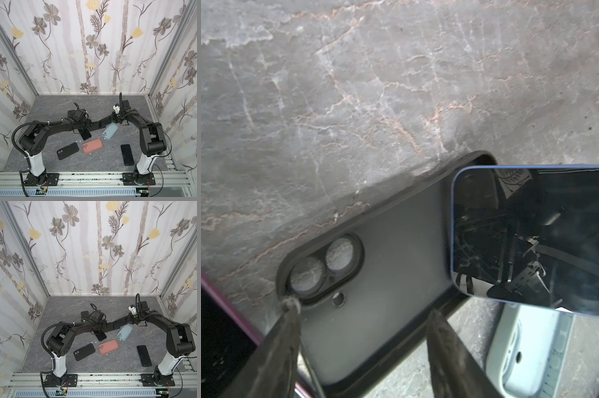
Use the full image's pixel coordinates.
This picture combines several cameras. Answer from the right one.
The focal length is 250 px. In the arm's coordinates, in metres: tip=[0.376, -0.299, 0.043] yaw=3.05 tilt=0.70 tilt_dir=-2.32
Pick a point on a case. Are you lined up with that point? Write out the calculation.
Case: pixel (384, 286)
Spot straight below the gripper: (330, 293)
Offset right in the image ≈ 0.030 m
Offset up in the image ≈ -0.001 m
Image right, in the arm's axes = (cos(yaw), sin(yaw)) = (cos(3.05), sin(3.05)) = (-0.996, 0.091)
Image up, in the arm's axes = (-sin(yaw), cos(yaw)) = (-0.091, -0.996)
Move = offset right × image right + offset up × image up = 0.030 × (-0.996, 0.091) + (-0.001) × (-0.091, -0.996) = (-0.030, 0.004) m
Target = tip + move = (0.376, -0.299) + (-0.030, 0.004) = (0.346, -0.295) m
Length of the move = √((-0.030)² + 0.004²) = 0.030 m
Lined up (within 0.02 m)? 0.030 ≥ 0.02, so no
